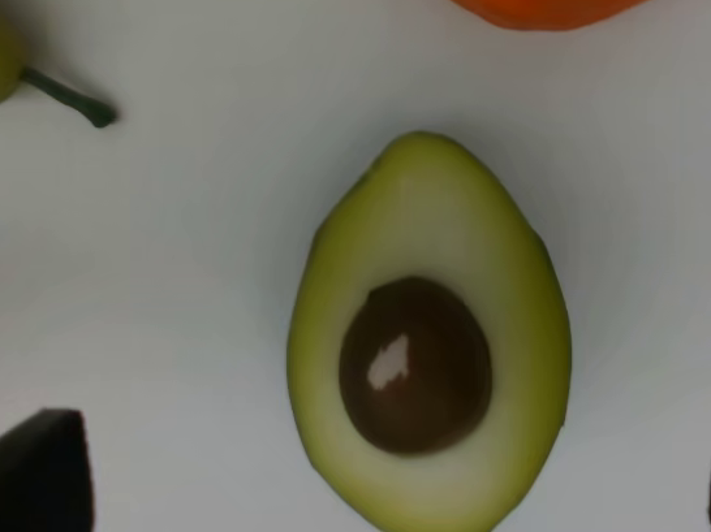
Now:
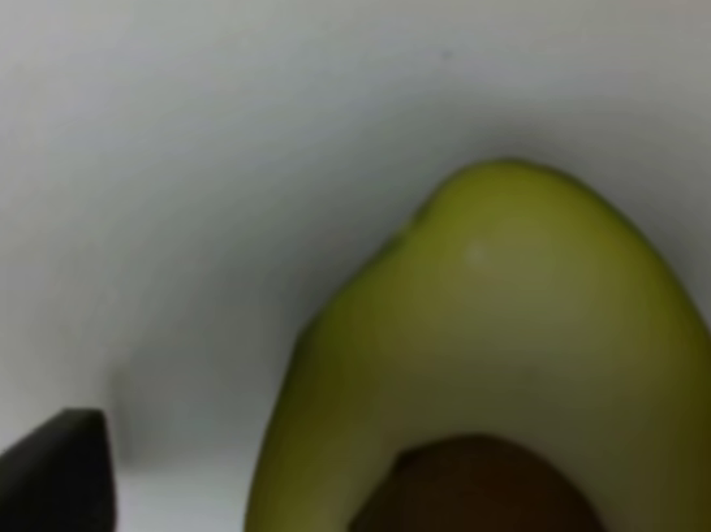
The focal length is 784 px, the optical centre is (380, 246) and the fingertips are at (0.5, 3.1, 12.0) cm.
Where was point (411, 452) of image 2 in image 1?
[376, 289]
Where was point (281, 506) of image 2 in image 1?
[306, 329]
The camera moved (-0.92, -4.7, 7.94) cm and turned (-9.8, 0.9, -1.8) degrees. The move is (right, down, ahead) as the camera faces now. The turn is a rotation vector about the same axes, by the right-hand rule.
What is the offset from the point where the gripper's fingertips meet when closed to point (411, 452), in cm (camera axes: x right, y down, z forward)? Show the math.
In image 1: (376, 289)
Lens distortion: small
Corrected for the turn = (376, 289) rotated by (9.8, -0.9, 1.8) degrees = (364, 154)
Shift in y = 154 − 452 = -298 px
Pixels from centre = 154 − 246 = -92 px
Depth = (focal length × move down − pixels from centre × move ahead) / shift = (784 × (-4.7) − (-92) × 7.94) / (-298) = (-3684.8 − (-730.48)) / (-298) = -2954.32 / (-298) = 9.9 cm
Right of the camera = (x − centre x) × depth / focal length = (411 − 380) × 9.9 / 784 = 0.4 cm
Down from the camera = (y − centre y) × depth / focal length = (452 − 246) × 9.9 / 784 = 2.6 cm
From the fingertips = (right, down, depth) − fingertips = (0.4, 2.6, 9.9) − (0.5, 3.1, 12.0) = (-0.1, -0.5, -2.1) cm
Would the fingertips close on that exact spot? maybe
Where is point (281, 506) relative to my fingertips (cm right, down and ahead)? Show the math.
In image 1: (306, 329)
Lens distortion: small
Corrected for the turn = (306, 329) rotated by (9.8, -0.9, 1.8) degrees = (293, 192)
Shift in y = 192 − 506 = -314 px
Pixels from centre = 192 − 246 = -54 px
Depth = (focal length × move down − pixels from centre × move ahead) / shift = (784 × (-4.7) − (-54) × 7.94) / (-314) = (-3684.8 − (-428.76)) / (-314) = -3256.04 / (-314) = 10.4 cm
Right of the camera = (x − centre x) × depth / focal length = (281 − 380) × 10.4 / 784 = -1.3 cm
Down from the camera = (y − centre y) × depth / focal length = (506 − 246) × 10.4 / 784 = 3.4 cm
From the fingertips = (right, down, depth) − fingertips = (-1.3, 3.4, 10.4) − (0.5, 3.1, 12.0) = (-1.8, 0.3, -1.6) cm
Would the fingertips close on that exact spot? yes
